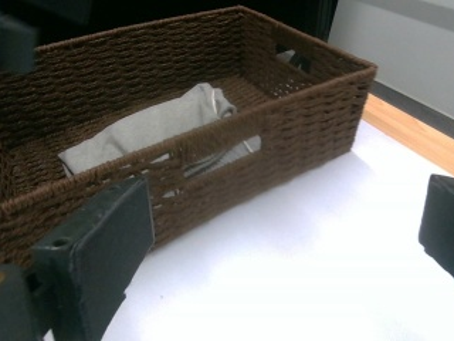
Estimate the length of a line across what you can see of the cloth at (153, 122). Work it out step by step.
Physical span ≈ 22.1 cm
Edge pixels: (60, 159), (223, 96)
Span in the image = √((223 - 60)² + (159 - 96)²) = 175 px
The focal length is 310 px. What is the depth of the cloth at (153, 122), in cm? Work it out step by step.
Depth = focal length × physical span / span in the image = 310 × 22.1 / 175 = 39.1 cm
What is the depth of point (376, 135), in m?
0.43
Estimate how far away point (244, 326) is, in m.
0.25
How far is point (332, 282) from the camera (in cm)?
28.0
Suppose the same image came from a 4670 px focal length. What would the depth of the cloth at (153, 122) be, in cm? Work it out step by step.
Depth = focal length × physical span / span in the image = 4670 × 22.1 / 175 = 589.8 cm
